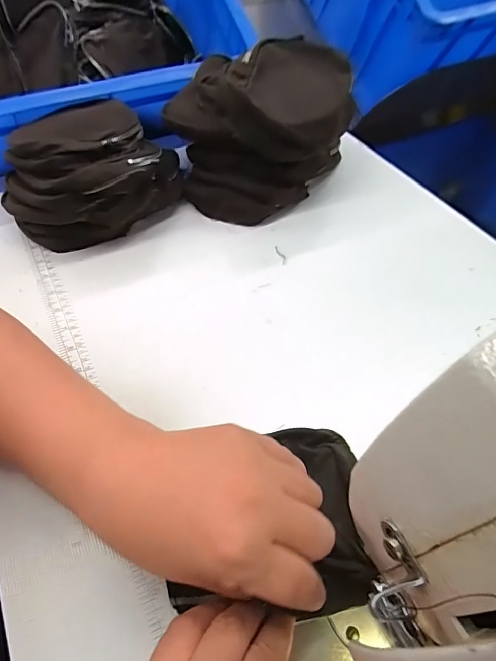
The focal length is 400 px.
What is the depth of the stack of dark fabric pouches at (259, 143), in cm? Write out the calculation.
Opposite edges: (163, 118), (353, 118)
Physical size ≈ 21.9 cm
Size in pixels = 353 − 163 = 190 px
Distance from the camera = focal length × physical size ÷ size in pixels = 400 × 21.9 ÷ 190 = 46.1 cm
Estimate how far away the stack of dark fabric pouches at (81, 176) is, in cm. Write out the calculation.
Opposite edges: (4, 179), (182, 179)
Physical size ≈ 19.5 cm
Size in pixels = 182 − 4 = 178 px
Distance from the camera = focal length × physical size ÷ size in pixels = 400 × 19.5 ÷ 178 = 43.8 cm
